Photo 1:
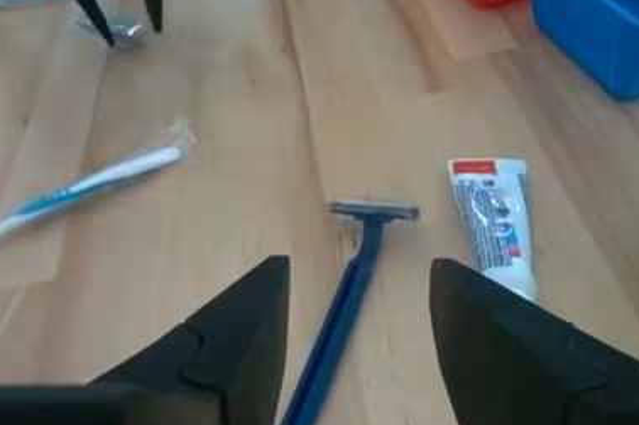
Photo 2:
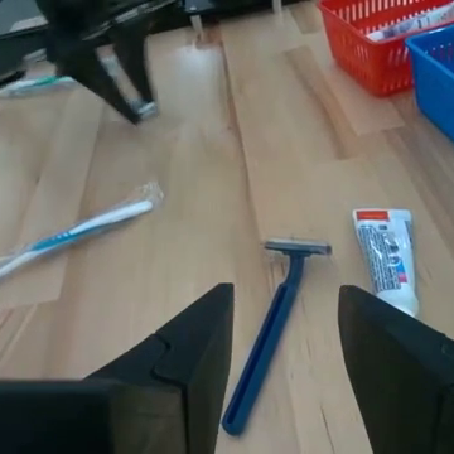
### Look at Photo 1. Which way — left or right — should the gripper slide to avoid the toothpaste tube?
Left.

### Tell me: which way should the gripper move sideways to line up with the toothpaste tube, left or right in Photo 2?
Right.

